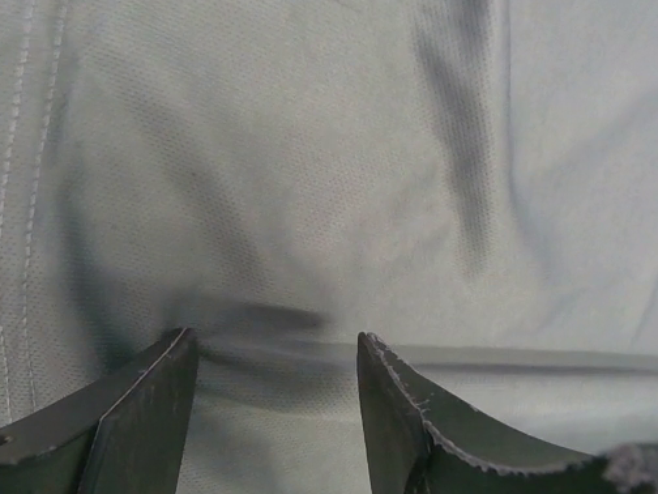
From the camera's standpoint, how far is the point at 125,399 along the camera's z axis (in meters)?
0.090

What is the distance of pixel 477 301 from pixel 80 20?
14.8 cm

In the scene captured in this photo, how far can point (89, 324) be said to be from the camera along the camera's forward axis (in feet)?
0.436

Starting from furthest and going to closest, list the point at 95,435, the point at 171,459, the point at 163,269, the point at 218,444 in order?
1. the point at 218,444
2. the point at 163,269
3. the point at 171,459
4. the point at 95,435

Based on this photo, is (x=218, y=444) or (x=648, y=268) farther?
(x=648, y=268)

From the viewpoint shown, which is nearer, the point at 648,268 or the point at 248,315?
the point at 248,315

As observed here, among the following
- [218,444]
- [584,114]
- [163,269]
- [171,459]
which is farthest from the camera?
[584,114]

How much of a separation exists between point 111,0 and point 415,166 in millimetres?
94

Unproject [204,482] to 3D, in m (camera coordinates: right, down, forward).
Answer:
(-0.040, 0.076, 0.161)

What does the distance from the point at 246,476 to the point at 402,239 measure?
94 millimetres

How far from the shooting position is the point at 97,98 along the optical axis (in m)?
0.121

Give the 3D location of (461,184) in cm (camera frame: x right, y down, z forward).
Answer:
(4.2, -2.0, 16.6)

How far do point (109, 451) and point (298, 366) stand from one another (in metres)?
0.089

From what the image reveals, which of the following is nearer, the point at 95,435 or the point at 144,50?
the point at 95,435

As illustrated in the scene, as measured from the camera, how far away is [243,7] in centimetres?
12.9

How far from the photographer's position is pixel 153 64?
0.123 metres

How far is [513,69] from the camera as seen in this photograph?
0.542 ft

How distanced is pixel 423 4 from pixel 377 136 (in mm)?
38

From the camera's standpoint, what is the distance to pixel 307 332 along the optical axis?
6.35 inches

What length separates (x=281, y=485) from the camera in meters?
0.173

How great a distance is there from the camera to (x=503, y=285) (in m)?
0.185

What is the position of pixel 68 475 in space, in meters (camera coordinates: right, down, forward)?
(-0.034, 0.030, 0.064)

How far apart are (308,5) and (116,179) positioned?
0.223 ft
